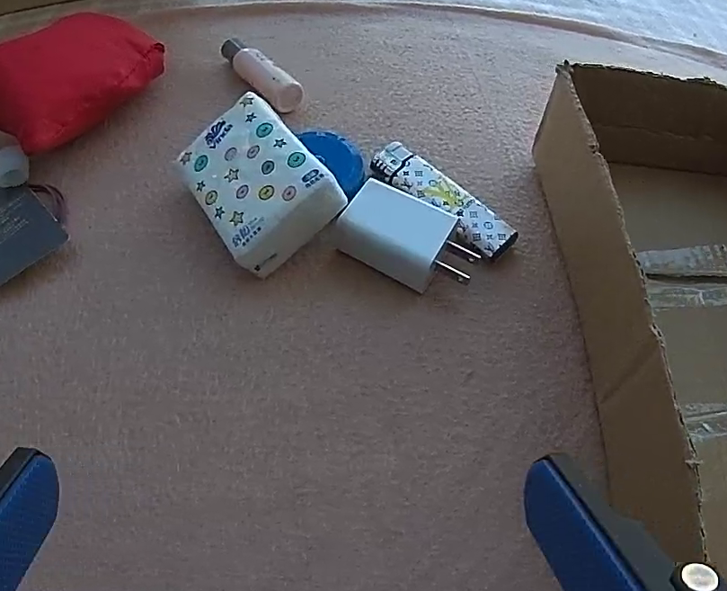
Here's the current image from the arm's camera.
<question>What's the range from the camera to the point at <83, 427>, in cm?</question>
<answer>20.4</answer>
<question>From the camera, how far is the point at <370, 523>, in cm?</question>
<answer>19.5</answer>
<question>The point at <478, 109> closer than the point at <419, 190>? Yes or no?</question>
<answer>no</answer>
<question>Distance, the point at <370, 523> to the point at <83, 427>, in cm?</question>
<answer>12.3</answer>
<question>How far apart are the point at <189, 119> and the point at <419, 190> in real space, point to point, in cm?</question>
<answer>14.2</answer>
